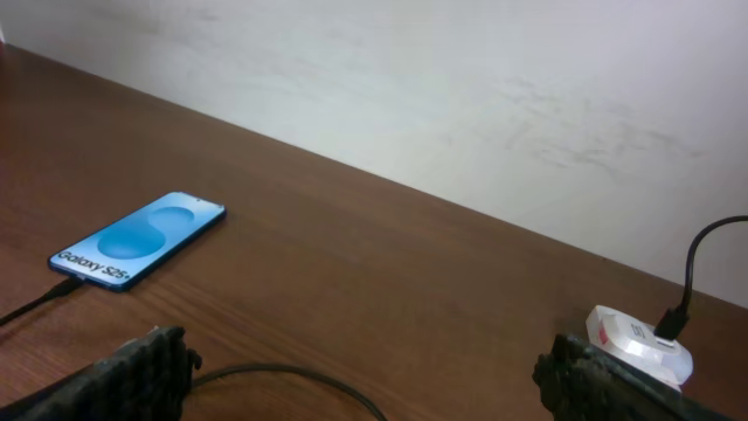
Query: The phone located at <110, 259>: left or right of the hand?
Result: Left, judging by the image.
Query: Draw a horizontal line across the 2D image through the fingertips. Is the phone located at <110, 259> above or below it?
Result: The phone located at <110, 259> appears above the fingertips in the 2D image.
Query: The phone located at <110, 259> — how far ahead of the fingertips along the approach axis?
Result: 0.211 metres.
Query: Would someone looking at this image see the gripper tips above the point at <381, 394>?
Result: Yes.
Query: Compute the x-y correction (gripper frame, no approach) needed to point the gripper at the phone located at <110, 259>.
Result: It's 0.231 metres to the left and 0.107 metres down.
